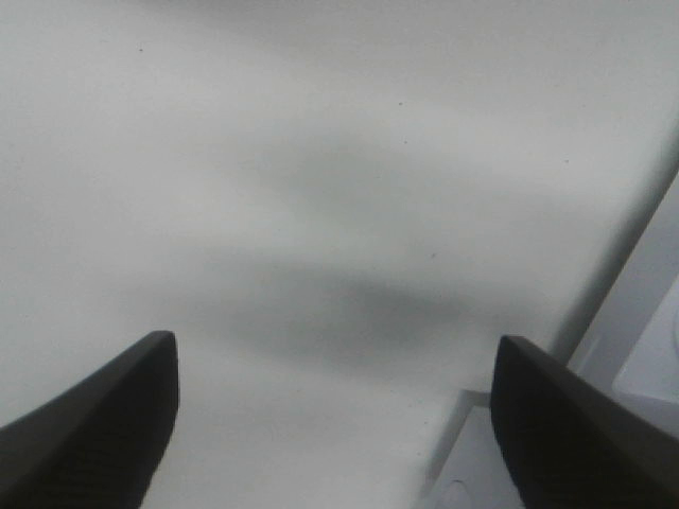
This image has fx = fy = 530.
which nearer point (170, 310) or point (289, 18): point (289, 18)
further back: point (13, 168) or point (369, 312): point (369, 312)
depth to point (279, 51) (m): 0.21
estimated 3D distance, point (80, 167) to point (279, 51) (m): 0.09
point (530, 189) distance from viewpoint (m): 0.24
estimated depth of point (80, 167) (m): 0.22
